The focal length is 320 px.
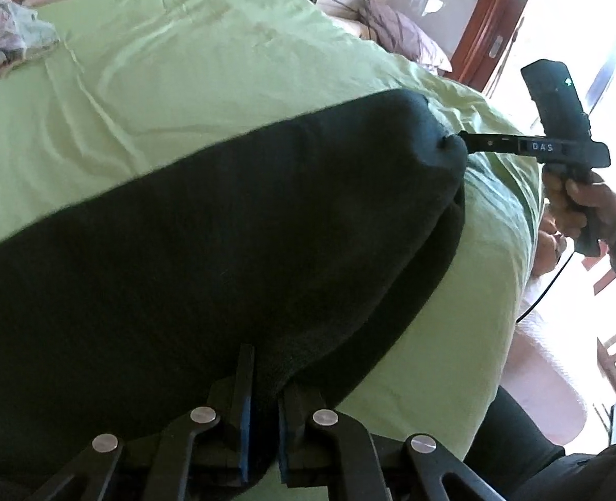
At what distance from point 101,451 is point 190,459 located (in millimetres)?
23

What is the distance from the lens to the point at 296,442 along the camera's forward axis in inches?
2.67

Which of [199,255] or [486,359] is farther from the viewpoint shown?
[486,359]

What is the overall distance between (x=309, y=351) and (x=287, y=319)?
1.7cm

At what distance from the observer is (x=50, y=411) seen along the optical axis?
0.256 feet

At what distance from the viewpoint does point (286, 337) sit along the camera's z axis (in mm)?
118

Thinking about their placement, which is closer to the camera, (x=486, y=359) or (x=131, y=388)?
(x=131, y=388)

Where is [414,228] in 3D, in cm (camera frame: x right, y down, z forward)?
(5.8, -1.2, 16.6)

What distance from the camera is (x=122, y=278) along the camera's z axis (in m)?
0.114

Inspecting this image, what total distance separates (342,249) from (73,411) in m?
0.136

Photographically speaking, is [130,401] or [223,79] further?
[223,79]

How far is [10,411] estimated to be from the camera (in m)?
0.069

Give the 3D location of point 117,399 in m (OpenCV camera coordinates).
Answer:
(-0.069, 0.055, 0.092)

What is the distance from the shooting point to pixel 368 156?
192 mm

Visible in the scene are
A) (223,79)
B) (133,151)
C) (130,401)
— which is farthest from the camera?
(223,79)

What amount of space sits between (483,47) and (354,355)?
6.609ft

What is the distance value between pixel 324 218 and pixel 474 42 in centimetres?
188.5

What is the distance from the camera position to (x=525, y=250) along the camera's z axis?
0.247 metres

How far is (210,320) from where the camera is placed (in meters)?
0.119

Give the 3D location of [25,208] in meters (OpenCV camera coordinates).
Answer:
(-0.171, -0.030, 0.137)

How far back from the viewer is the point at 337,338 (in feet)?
0.411

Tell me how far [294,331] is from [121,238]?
0.084 meters

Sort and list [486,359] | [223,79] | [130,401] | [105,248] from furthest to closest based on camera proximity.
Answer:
[223,79]
[486,359]
[105,248]
[130,401]
